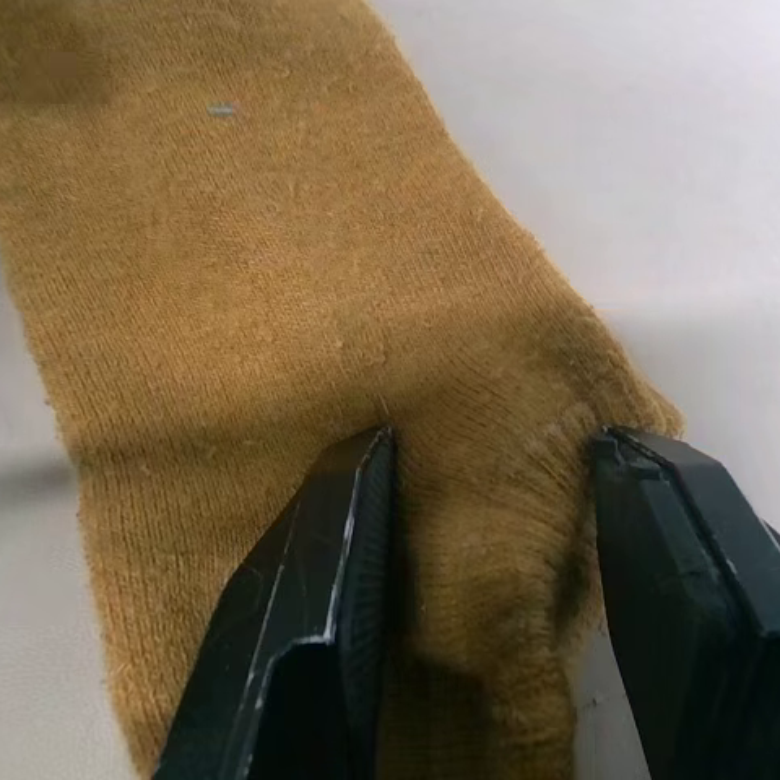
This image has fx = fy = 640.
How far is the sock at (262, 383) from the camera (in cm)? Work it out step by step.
Actual size ≈ 7.8 cm
Edge pixels: (67, 446), (567, 287)
Apparent size = sqrt((567 - 67)^2 + (446 - 287)^2) = 525 px
Depth = focal length * actual size / apparent size = 640 * 7.8 / 525 = 9.5 cm
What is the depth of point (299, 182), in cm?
11.2
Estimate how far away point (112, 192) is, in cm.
10.6
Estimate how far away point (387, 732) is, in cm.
7.8
